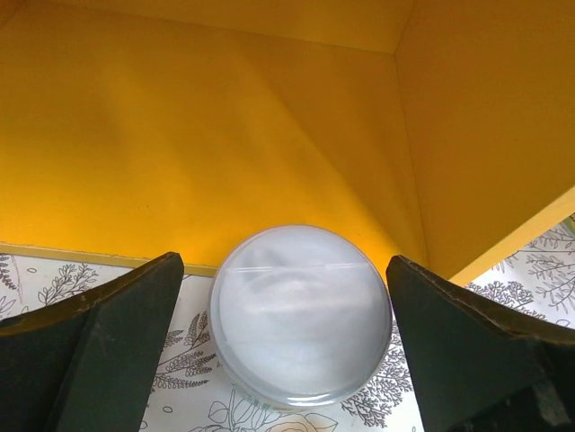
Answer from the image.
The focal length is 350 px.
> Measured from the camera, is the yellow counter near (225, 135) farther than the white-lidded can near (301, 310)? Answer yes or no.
yes
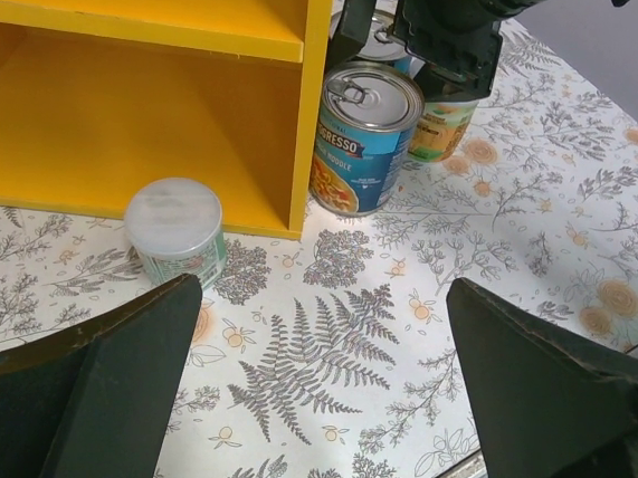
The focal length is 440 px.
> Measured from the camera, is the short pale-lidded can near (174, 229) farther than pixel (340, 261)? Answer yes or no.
no
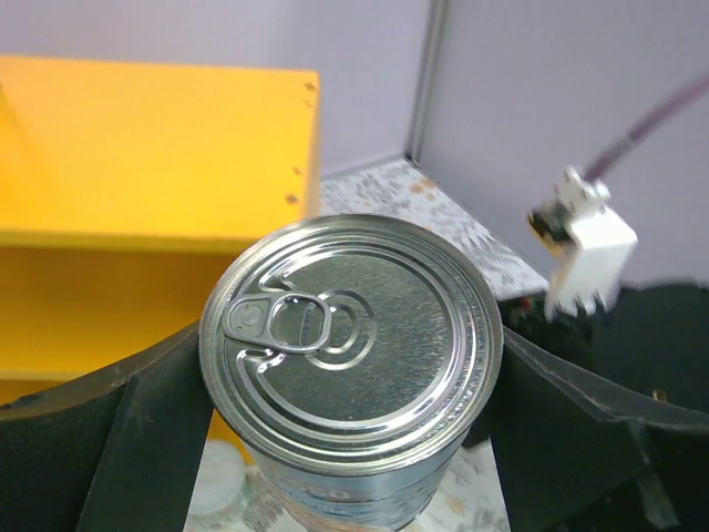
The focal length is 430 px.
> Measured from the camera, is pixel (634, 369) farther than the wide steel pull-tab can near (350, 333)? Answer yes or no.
yes
